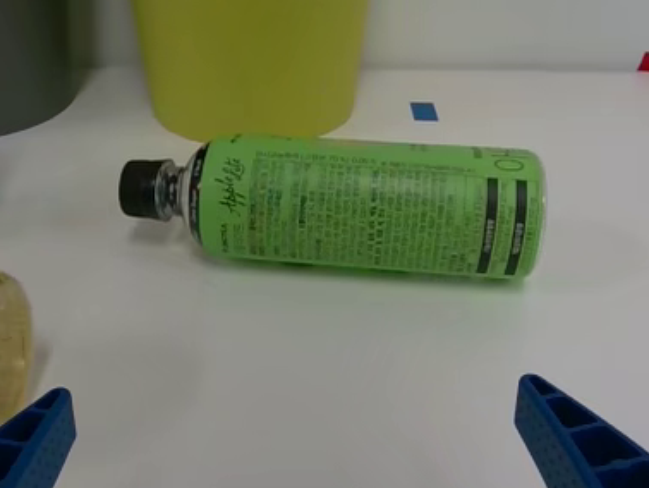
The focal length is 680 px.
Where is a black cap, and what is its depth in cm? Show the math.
Location: (136, 188)
Edge pixels: (136, 217), (143, 161)
Apparent size = sqrt((143 - 136)^2 + (217 - 161)^2) = 56 px
Physical size ≈ 2.9 cm
Distance = focal length * physical size / apparent size = 680 * 2.9 / 56 = 35.2 cm
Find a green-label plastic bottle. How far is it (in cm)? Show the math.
Location: (272, 198)
Edge pixels: (120, 192), (543, 215)
Apparent size = sqrt((543 - 120)^2 + (215 - 192)^2) = 424 px
Physical size ≈ 20.4 cm
Distance = focal length * physical size / apparent size = 680 * 20.4 / 424 = 32.7 cm
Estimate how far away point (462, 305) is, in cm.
32.4
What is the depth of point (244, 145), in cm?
32.6
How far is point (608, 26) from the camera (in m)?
0.604
